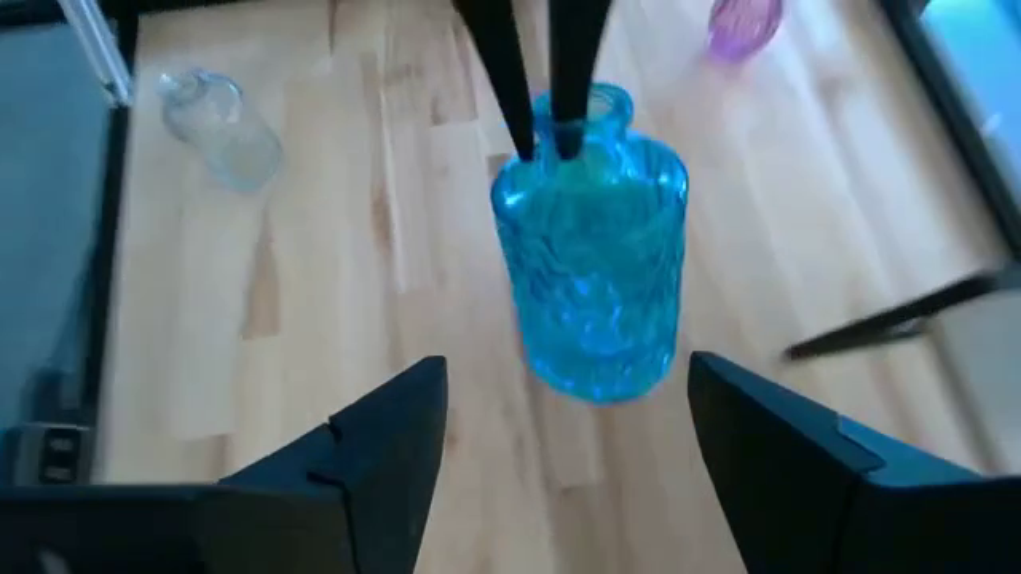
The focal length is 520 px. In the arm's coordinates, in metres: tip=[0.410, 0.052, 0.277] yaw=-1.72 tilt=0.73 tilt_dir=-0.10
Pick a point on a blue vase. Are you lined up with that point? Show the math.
Blue vase: pixel (591, 208)
Spot straight below the gripper: (554, 454)
Offset right in the picture ≈ 0.009 m
Offset up in the picture ≈ 0.054 m
Picture right, in the arm's axes = (cos(yaw), sin(yaw)) = (cos(-1.72), sin(-1.72)) = (-0.149, -0.989)
Picture up, in the arm's axes = (-sin(yaw), cos(yaw)) = (0.989, -0.149)
Move = offset right * picture right + offset up * picture up = 0.009 * (-0.149, -0.989) + 0.054 * (0.989, -0.149) = (0.052, -0.017) m
New position = tip + move = (0.410, 0.052) + (0.052, -0.017) = (0.462, 0.035) m
Distance to move = sqrt(0.052^2 + (-0.017)^2) = 0.055 m
Lined up (within 0.02 m)? 0.055 >= 0.02, so no
